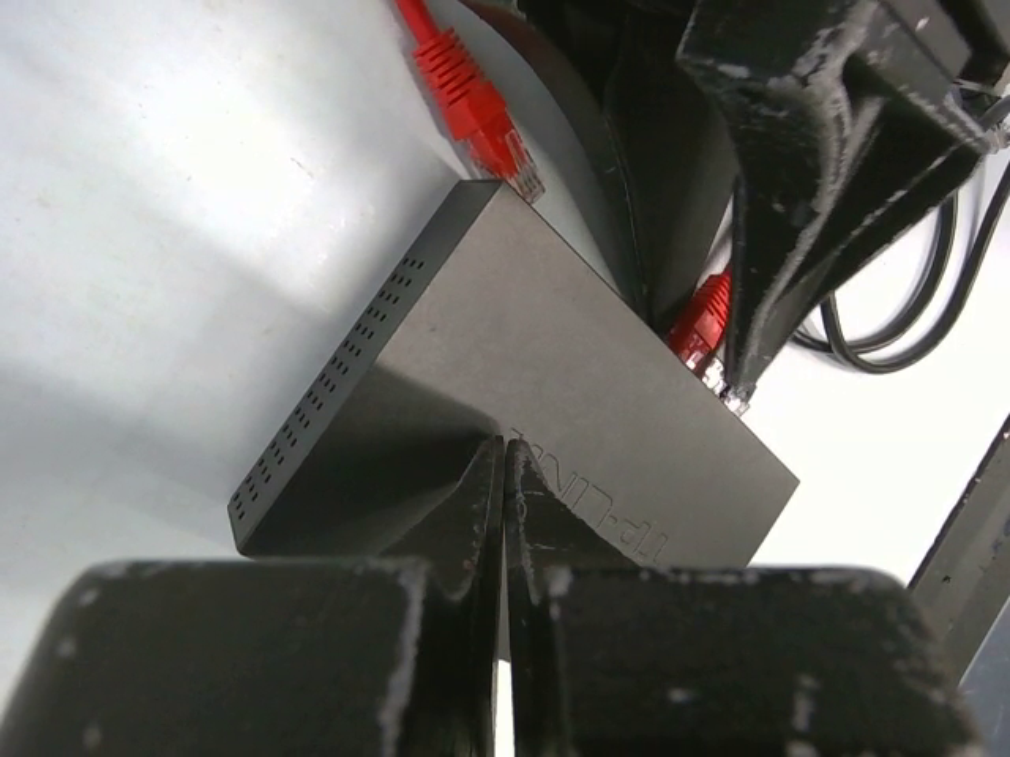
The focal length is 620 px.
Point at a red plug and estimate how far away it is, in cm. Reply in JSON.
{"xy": [475, 111], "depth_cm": 14.6}
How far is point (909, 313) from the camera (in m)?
0.27
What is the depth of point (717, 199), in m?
0.17
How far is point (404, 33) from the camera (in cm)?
14.1
